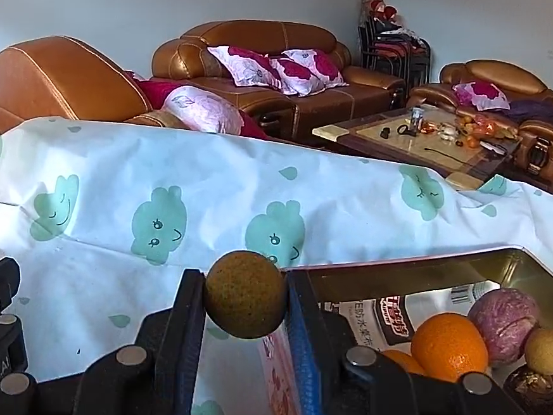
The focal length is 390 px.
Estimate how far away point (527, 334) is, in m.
0.16
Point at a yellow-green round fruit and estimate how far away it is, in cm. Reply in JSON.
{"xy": [245, 293], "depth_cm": 10.7}
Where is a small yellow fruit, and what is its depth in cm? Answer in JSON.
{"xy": [548, 351], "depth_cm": 14.3}
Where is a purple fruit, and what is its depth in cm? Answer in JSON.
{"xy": [505, 325], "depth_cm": 16.8}
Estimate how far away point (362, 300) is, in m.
0.23
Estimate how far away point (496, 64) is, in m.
3.16
